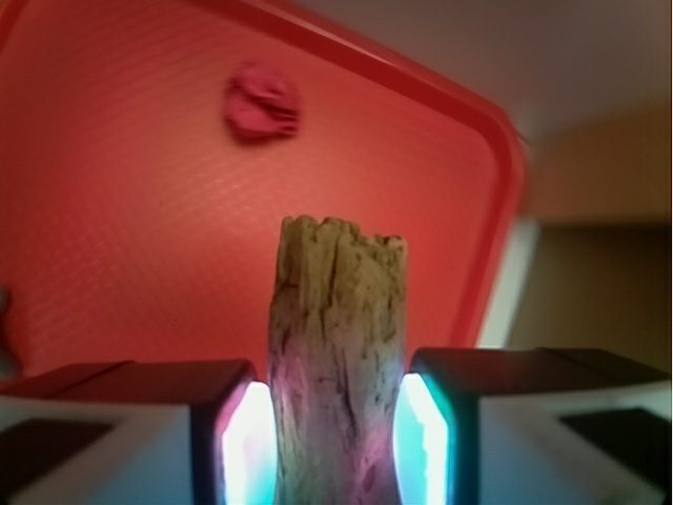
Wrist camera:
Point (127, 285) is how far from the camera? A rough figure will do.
244 mm
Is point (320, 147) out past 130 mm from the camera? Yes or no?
yes
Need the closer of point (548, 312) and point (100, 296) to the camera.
point (100, 296)
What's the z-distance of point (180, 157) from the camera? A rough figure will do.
245 mm
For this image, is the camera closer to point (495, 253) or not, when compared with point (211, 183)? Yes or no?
no
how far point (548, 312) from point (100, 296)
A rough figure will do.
357 mm
